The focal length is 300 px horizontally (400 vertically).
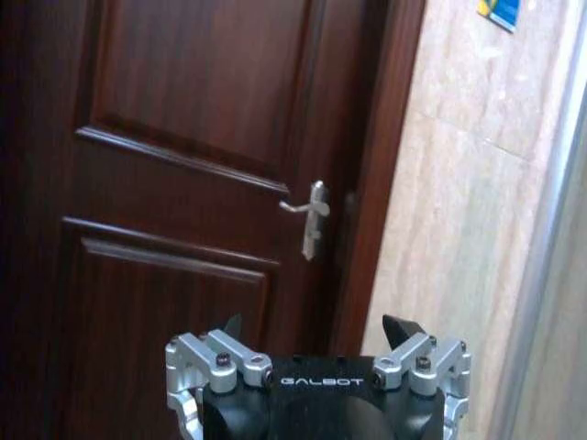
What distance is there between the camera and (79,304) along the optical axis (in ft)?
1.964

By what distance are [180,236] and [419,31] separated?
607 mm

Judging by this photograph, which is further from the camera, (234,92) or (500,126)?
(500,126)

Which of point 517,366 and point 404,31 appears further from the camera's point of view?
point 517,366

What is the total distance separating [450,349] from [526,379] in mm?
915

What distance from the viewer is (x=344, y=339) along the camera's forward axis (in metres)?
0.652

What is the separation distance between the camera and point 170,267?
0.641 meters

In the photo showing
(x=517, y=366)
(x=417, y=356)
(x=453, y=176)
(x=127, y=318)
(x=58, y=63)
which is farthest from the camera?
(x=517, y=366)

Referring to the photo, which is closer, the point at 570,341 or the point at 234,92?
the point at 234,92

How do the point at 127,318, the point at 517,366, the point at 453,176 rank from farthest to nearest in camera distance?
the point at 517,366, the point at 453,176, the point at 127,318

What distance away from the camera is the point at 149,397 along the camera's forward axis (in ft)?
2.161

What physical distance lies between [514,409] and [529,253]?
32.3cm

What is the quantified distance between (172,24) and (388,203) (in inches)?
20.61

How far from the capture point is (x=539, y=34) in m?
0.761

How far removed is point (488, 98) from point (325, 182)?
436 millimetres

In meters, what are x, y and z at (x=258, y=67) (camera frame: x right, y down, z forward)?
(-0.084, -0.259, 0.651)

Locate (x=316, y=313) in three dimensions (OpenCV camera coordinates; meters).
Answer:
(0.050, 0.164, 0.730)

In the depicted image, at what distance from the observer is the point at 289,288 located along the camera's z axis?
2.376 ft

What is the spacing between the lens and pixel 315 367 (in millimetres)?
140

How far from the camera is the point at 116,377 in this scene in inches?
24.97

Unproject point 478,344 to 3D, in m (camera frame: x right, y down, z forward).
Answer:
(0.494, 0.243, 0.804)

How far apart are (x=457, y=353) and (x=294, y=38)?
64.3 centimetres

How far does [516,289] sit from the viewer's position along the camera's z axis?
827mm
